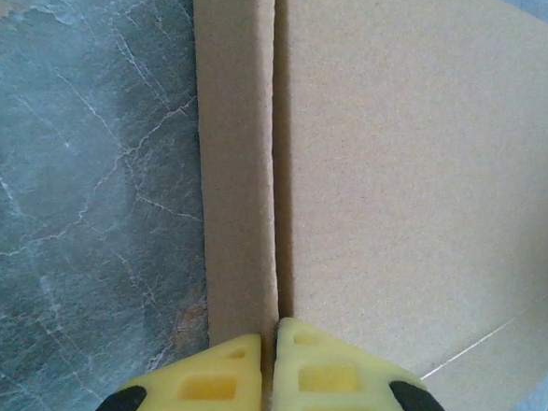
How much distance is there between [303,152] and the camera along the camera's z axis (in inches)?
3.59

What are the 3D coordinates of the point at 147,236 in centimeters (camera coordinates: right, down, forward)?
(-3.8, 0.9, 10.8)

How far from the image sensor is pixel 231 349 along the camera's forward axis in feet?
0.249

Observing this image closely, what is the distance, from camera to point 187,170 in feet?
0.382

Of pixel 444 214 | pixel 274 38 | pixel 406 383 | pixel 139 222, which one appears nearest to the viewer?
pixel 406 383

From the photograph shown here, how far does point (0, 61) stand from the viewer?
0.082 metres

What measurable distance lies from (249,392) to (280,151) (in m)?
0.052

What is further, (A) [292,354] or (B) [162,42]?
(B) [162,42]

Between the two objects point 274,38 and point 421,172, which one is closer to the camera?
point 274,38

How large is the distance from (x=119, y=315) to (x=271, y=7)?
0.296 ft

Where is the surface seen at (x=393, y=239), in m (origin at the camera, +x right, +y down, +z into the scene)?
(0.038, 0.011, 0.117)

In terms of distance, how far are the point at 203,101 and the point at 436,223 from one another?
0.090m

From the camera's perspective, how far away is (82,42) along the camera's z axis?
0.093m

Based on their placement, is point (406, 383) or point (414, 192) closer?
point (406, 383)

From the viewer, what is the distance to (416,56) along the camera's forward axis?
117 millimetres

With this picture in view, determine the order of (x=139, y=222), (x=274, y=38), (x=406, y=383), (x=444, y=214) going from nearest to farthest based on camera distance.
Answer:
1. (x=406, y=383)
2. (x=274, y=38)
3. (x=139, y=222)
4. (x=444, y=214)

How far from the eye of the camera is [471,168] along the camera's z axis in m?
0.145

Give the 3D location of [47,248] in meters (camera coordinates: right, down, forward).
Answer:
(-0.057, 0.011, 0.090)

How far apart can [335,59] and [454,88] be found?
6.0 cm

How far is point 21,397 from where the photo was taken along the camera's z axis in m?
0.088

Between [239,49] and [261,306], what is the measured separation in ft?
0.199

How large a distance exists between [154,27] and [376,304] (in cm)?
10.7

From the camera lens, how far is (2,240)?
0.274 ft
